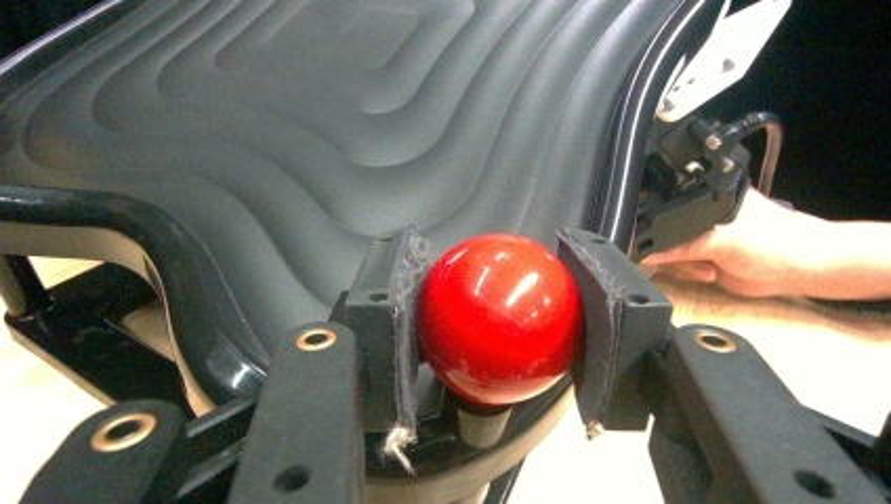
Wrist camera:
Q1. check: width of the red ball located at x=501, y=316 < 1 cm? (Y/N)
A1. N

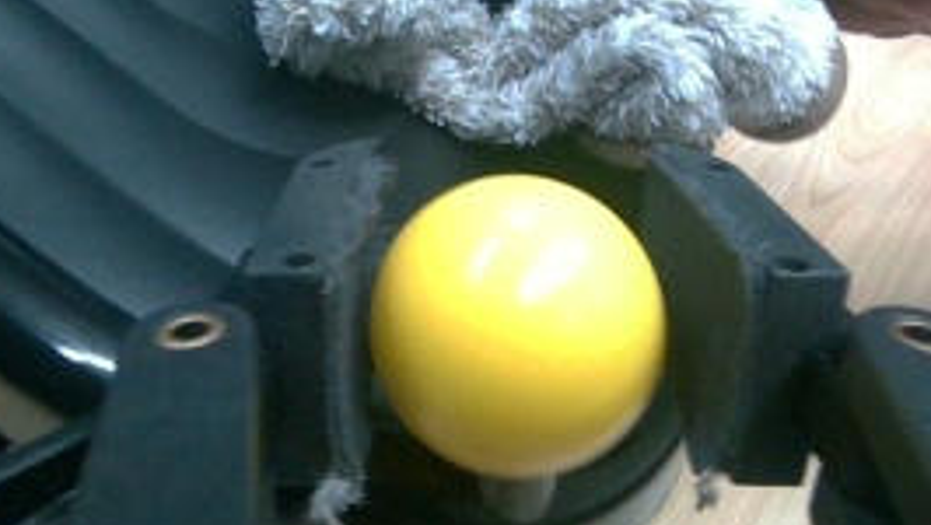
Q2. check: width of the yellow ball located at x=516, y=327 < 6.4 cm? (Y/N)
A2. Y

